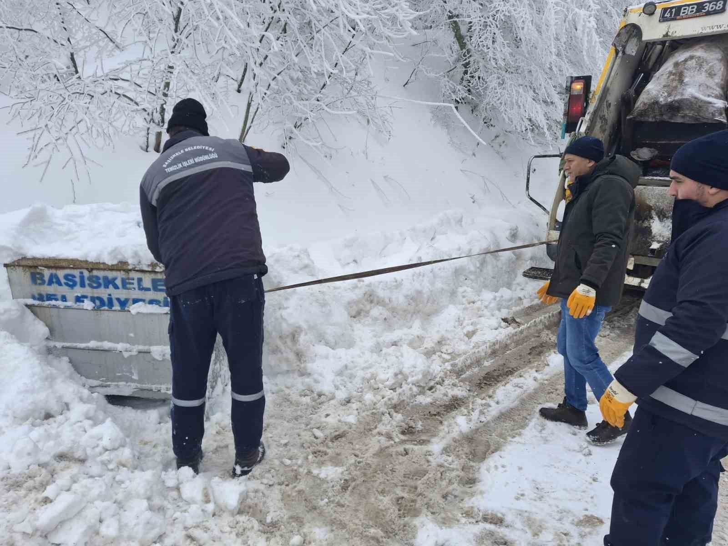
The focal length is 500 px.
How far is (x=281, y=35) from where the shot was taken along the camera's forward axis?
5.24m

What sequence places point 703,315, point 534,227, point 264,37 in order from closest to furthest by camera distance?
point 703,315 < point 264,37 < point 534,227

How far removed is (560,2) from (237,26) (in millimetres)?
4540

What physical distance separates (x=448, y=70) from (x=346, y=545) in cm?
870

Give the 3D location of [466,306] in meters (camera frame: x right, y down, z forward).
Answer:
(1.03, 0.34, 5.02)

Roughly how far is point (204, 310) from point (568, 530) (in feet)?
6.91

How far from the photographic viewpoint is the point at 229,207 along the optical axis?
101 inches

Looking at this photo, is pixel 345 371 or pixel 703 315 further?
pixel 345 371

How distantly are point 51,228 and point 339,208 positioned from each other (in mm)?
3648

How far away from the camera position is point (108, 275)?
2965 mm

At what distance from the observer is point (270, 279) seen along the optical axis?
4086 mm

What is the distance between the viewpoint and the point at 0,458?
2270 millimetres

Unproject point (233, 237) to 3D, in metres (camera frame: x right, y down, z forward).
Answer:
(-0.67, -0.18, 2.54)

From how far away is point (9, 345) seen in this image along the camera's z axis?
2.76 meters

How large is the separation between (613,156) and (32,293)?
11.9ft

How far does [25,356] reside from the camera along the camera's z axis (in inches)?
109

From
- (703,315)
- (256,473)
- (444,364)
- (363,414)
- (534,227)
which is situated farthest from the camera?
(534,227)

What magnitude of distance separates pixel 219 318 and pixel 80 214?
1.69 m

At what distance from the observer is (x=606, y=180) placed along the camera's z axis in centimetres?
286

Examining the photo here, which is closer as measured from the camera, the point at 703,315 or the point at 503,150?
the point at 703,315

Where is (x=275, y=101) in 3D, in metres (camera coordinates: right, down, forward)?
(-1.04, -2.00, 5.80)

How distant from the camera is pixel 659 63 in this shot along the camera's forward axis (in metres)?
5.73

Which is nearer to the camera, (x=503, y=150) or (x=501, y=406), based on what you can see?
(x=501, y=406)
